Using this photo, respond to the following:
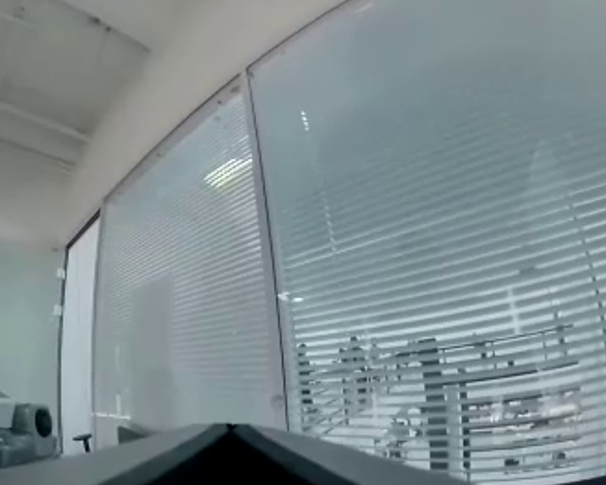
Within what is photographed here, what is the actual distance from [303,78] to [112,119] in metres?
1.897

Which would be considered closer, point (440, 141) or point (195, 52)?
point (440, 141)

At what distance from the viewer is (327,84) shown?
84.0 cm

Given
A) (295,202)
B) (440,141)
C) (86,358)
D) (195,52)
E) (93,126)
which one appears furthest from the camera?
(93,126)

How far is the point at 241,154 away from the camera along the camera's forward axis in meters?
0.947

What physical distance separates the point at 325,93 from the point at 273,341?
732mm

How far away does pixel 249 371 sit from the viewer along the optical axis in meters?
0.678

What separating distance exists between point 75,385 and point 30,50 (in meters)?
2.525

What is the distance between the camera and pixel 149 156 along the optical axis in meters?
1.296

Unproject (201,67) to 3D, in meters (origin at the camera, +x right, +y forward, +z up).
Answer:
(-0.480, 1.298, 0.932)

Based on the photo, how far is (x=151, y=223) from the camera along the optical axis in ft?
3.699

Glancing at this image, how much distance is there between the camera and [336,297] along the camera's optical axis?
2.092 ft

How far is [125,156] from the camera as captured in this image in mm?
1476

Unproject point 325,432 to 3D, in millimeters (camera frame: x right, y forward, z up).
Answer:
(67, 543, -412)

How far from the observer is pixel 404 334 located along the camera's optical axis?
54.3 cm

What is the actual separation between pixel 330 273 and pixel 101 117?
2459 millimetres

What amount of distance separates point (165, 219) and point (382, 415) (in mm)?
1032

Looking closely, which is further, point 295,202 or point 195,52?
point 195,52

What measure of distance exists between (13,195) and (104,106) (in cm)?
111.5

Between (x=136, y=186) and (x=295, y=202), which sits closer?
(x=295, y=202)

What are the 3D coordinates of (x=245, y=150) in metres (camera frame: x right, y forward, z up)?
(-0.188, 0.944, 0.320)

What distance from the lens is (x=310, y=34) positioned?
37.57 inches

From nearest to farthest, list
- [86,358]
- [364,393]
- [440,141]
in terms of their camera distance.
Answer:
[364,393] < [440,141] < [86,358]
